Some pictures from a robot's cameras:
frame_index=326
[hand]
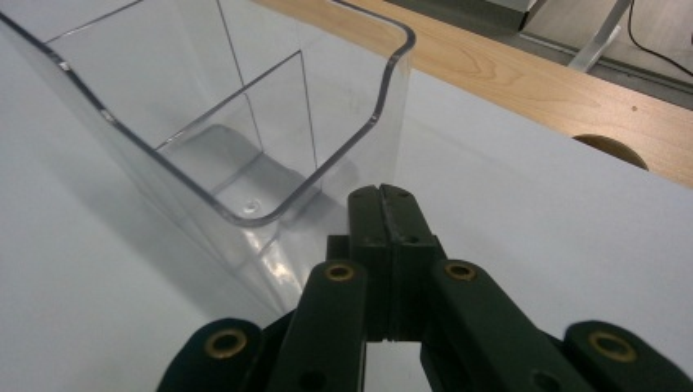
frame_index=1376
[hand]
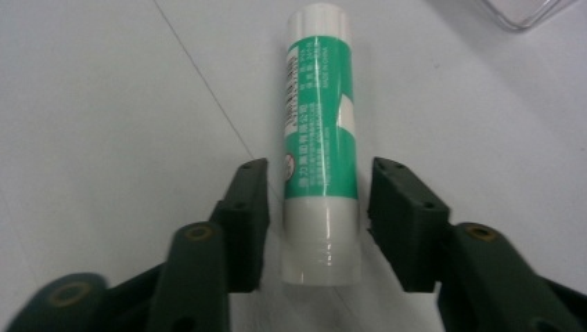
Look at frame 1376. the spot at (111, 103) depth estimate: 128 millimeters
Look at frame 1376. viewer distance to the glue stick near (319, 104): 99 millimeters
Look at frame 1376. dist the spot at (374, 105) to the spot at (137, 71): 104 millimeters
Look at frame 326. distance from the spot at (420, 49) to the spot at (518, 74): 78 millimeters
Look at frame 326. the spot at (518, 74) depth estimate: 267 millimeters
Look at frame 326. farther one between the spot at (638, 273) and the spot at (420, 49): The spot at (420, 49)
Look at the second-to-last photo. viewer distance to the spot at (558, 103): 248 millimeters
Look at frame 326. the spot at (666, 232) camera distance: 166 millimeters
